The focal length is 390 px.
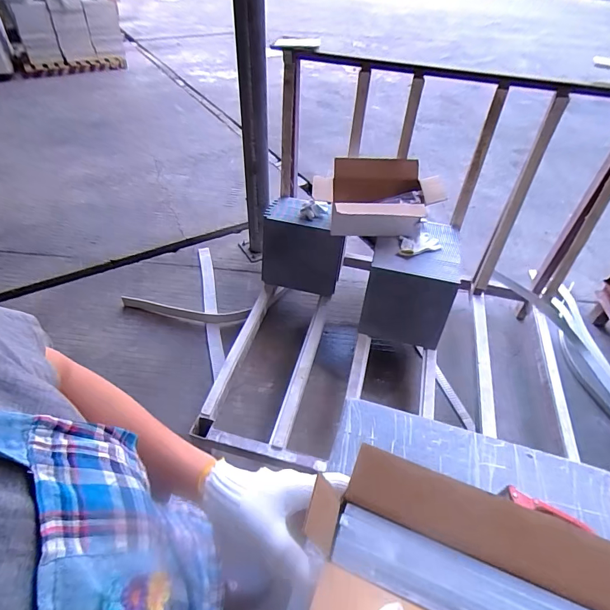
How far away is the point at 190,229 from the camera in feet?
7.644

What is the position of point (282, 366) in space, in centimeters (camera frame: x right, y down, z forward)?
(-9.2, 25.1, 159.7)

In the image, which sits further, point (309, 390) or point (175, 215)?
point (175, 215)

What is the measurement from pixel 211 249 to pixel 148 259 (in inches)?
13.48

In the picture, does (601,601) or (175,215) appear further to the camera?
(175,215)

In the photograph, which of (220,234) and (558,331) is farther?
(220,234)

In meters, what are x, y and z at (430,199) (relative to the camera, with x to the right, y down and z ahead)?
(0.451, -0.379, 1.414)

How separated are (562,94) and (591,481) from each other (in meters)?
1.177

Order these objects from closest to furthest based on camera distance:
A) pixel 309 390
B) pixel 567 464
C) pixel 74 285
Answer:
pixel 567 464 → pixel 309 390 → pixel 74 285

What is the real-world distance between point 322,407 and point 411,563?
119.1cm

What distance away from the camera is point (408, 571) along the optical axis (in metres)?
0.342

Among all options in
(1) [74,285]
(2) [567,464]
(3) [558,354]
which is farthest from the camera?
(1) [74,285]

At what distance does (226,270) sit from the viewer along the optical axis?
2.069 m

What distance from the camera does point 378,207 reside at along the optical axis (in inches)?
55.56

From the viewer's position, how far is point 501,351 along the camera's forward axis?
1.805 meters

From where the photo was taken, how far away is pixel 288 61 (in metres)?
1.391

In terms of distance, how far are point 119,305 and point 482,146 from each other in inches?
66.71

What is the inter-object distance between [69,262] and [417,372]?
1935mm

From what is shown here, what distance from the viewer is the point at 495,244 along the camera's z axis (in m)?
1.632

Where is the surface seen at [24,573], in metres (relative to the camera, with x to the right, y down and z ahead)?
(-0.128, 0.123, 0.180)

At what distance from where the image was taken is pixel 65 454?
0.220m

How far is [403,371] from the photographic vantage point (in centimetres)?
163.1

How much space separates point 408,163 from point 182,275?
1.243 m
